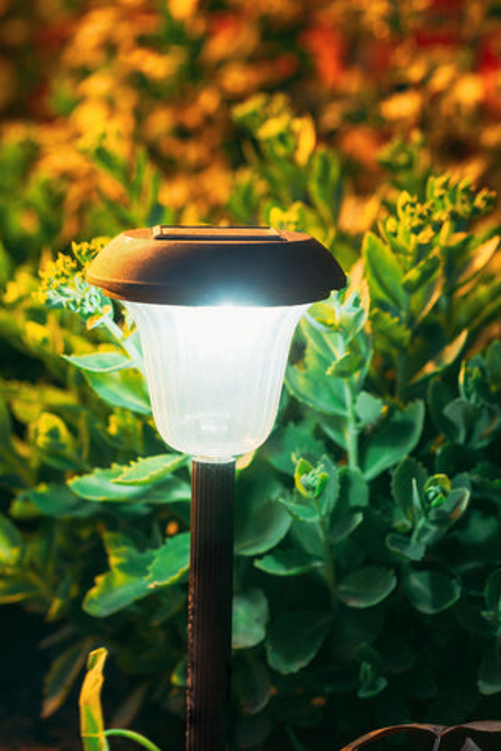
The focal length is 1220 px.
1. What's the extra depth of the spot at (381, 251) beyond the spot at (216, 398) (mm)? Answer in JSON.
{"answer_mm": 132}
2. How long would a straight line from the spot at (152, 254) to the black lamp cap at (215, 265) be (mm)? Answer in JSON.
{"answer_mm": 31}
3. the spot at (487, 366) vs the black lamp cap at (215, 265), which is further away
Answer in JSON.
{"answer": "spot at (487, 366)"}
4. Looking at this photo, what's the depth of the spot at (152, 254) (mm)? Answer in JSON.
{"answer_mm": 578}
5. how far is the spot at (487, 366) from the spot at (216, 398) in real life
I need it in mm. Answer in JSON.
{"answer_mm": 206}
